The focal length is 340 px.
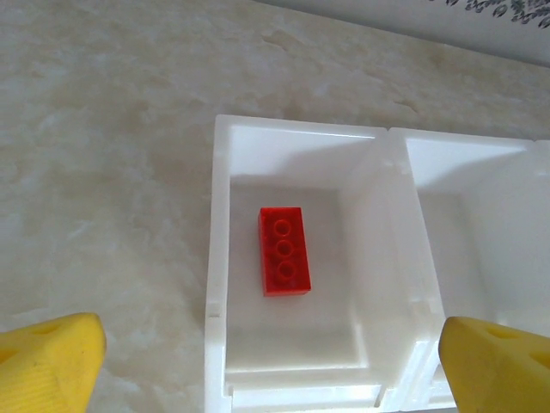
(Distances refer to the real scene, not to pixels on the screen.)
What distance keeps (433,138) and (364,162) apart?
0.166 ft

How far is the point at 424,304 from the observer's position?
0.189 metres

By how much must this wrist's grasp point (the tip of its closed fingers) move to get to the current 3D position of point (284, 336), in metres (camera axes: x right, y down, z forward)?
(0.010, 0.058, 0.150)

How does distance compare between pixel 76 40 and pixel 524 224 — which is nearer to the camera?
pixel 524 224

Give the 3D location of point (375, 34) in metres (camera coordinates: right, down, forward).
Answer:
(0.128, -0.210, 0.404)

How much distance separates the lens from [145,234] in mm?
260

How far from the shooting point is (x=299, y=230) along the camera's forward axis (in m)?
0.254

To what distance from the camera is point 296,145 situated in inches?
9.43

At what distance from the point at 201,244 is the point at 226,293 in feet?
0.311

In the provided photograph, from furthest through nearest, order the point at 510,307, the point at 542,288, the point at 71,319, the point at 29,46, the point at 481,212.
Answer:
the point at 29,46, the point at 481,212, the point at 510,307, the point at 542,288, the point at 71,319

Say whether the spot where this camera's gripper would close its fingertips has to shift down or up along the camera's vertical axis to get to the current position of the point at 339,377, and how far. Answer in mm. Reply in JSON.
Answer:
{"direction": "down", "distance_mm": 67}

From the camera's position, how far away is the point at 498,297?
27.4 centimetres

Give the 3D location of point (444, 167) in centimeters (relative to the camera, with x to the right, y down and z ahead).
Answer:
(14.2, -3.4, 27.1)

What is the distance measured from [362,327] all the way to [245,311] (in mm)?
86

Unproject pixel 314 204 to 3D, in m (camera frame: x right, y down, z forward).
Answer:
(0.038, -0.004, 0.291)

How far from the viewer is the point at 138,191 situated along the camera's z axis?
0.274 meters

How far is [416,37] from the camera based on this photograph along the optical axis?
430mm

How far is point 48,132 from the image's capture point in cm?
28.3

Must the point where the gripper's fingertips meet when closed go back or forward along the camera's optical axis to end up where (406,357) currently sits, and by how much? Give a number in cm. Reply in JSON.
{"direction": "forward", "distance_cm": 9.5}

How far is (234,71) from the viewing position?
13.54 inches

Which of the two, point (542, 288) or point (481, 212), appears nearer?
point (542, 288)

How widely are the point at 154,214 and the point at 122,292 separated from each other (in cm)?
6.3

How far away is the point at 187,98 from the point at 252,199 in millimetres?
121

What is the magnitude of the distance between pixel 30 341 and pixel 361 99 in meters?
0.351

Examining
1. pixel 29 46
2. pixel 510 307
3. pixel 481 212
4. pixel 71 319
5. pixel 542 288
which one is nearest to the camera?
pixel 71 319

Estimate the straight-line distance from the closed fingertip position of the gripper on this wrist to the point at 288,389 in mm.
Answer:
119

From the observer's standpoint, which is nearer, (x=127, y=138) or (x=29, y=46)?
(x=127, y=138)
